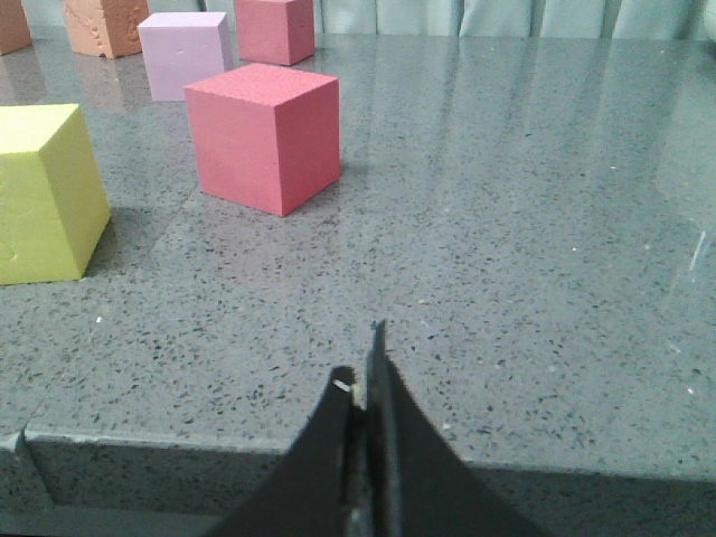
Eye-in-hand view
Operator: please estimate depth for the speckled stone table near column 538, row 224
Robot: Roughly 30 centimeters from the viewpoint.
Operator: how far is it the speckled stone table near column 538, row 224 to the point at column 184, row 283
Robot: Around 18 centimeters, point to point.
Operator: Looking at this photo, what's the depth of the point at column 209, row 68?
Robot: Somewhere near 46 centimeters.
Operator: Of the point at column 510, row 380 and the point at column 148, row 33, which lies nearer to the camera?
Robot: The nearer one is the point at column 510, row 380.
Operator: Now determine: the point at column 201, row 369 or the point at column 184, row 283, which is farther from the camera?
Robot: The point at column 184, row 283, I'd say.
